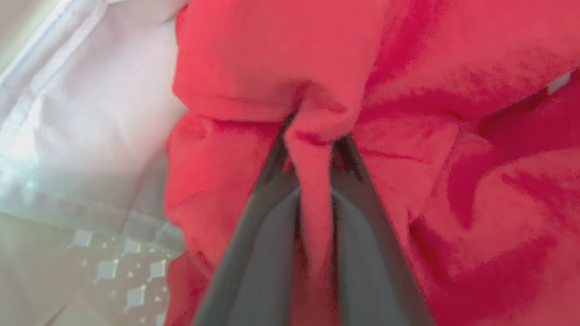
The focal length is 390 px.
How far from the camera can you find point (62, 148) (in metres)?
0.11

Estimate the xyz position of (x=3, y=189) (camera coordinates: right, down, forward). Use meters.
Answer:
(-0.075, 0.007, 0.103)

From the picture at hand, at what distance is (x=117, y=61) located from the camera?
118mm

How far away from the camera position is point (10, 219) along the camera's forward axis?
0.348 ft

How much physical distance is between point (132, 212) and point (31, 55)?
63mm

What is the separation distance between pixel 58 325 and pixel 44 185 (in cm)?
3.8

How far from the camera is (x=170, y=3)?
0.12 metres

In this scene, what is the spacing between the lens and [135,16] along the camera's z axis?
11.5cm

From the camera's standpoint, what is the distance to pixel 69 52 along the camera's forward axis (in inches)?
4.09

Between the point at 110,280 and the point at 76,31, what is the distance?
0.257 ft

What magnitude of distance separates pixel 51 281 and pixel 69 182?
27mm

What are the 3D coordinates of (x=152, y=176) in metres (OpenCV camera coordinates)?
(-0.049, 0.004, 0.141)

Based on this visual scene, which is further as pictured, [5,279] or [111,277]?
[111,277]

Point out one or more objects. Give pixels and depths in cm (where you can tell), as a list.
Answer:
- red garment [429, 29]
- plain white cloth [59, 131]: 11.0 cm

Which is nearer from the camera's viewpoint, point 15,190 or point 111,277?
point 15,190

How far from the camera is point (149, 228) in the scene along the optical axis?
0.478 ft

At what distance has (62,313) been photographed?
113 mm
